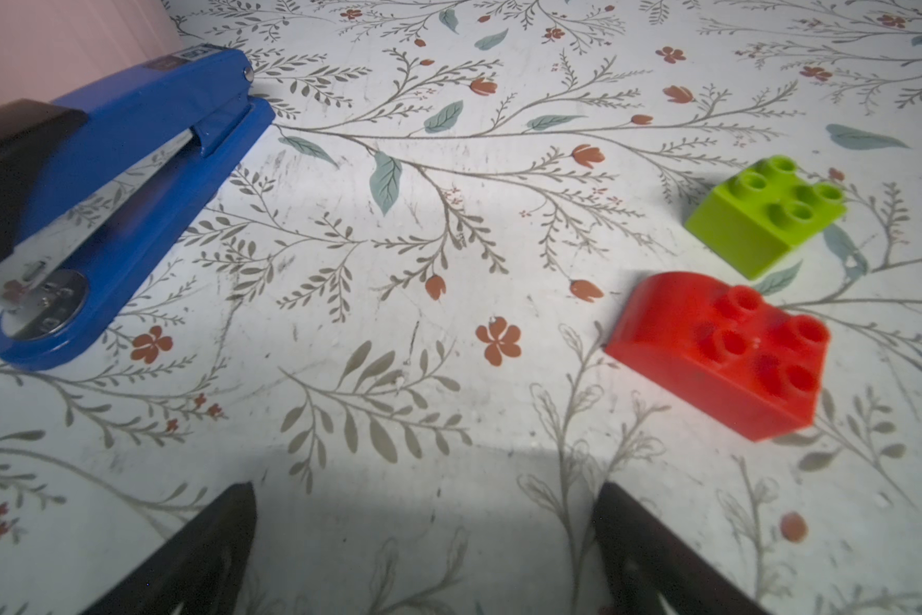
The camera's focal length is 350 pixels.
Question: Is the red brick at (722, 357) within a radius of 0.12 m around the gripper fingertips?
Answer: Yes

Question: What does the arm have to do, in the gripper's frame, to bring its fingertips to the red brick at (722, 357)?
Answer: Right: 0.084 m; up: 0.031 m; forward: 0.018 m

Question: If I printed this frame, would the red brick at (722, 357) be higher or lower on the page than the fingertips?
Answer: Higher

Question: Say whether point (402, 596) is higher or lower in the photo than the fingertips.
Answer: Lower

